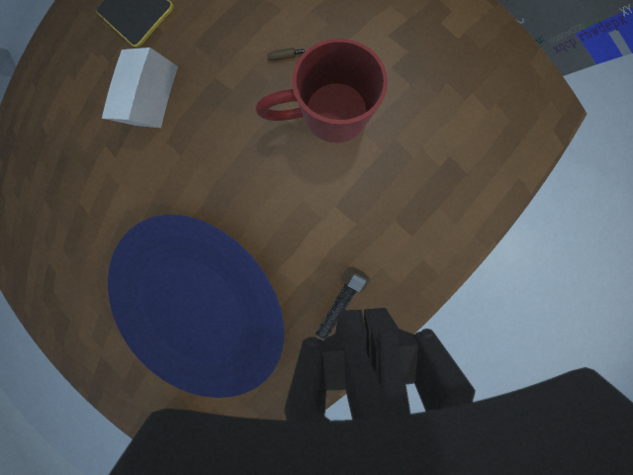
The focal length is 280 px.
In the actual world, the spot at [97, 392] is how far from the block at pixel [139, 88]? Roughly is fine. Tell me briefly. Estimated: 54 cm.
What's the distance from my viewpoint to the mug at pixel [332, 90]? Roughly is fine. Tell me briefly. Estimated at 26 cm.
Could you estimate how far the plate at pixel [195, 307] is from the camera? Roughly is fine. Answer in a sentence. It's 32 cm away.
